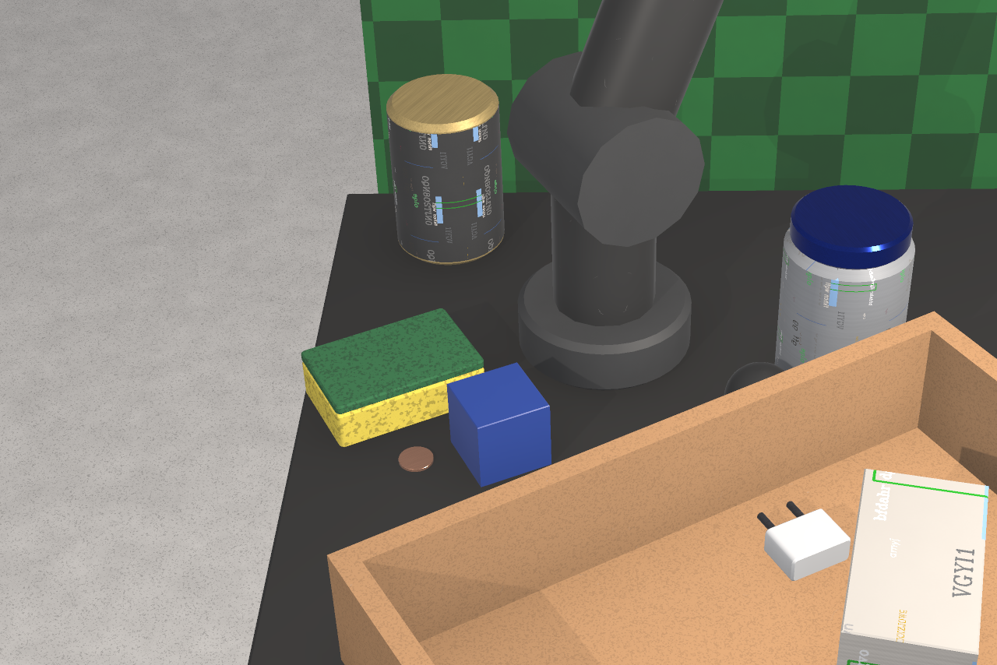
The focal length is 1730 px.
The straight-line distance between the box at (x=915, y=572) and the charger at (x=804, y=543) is 4.3 inches.
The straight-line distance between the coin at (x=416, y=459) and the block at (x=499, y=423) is 2.7 inches.
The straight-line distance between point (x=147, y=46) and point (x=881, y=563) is 108.2 inches.
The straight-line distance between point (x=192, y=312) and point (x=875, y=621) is 77.4 inches.
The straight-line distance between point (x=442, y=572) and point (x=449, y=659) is 1.8 inches.
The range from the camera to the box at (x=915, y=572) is 32.0 inches.
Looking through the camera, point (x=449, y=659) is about 34.8 inches away.
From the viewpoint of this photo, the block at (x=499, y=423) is 38.2 inches away.
